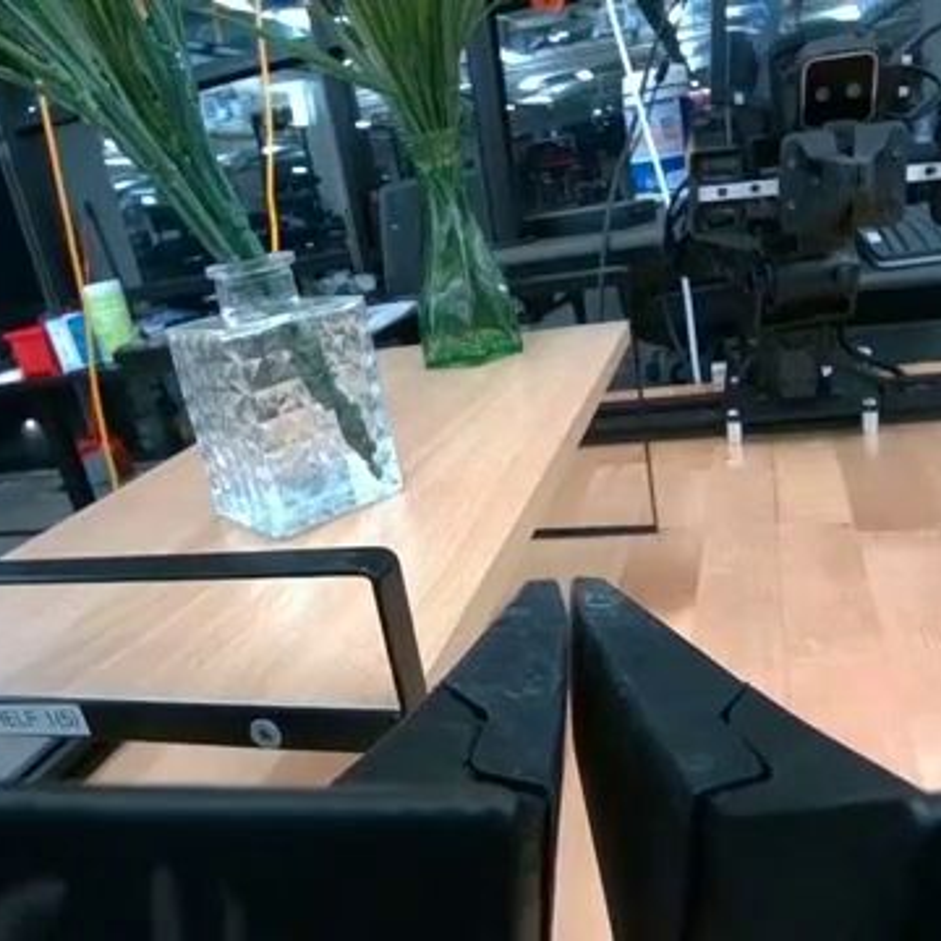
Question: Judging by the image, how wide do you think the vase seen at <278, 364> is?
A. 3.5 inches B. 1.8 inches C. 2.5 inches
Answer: C

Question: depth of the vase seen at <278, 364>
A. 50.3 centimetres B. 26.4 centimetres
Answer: B

